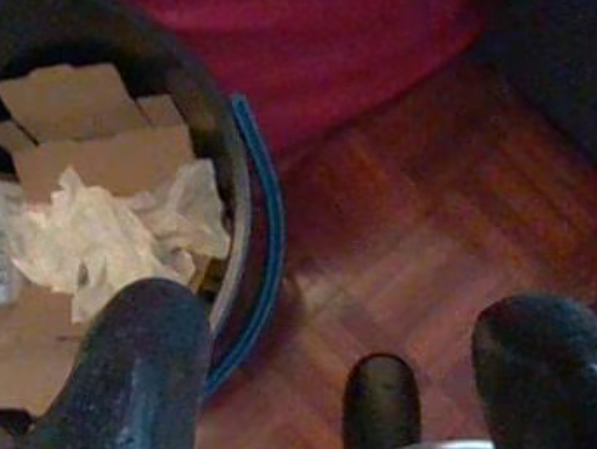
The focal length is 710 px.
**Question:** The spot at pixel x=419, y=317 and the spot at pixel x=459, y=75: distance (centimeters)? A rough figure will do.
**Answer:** 24 centimeters

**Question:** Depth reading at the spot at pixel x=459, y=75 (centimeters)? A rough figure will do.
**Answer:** 71 centimeters

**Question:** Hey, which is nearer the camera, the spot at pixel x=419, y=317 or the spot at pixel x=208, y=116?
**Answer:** the spot at pixel x=208, y=116

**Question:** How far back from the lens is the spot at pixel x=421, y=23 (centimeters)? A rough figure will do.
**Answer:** 62 centimeters

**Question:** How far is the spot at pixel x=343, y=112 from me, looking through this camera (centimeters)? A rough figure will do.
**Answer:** 65 centimeters

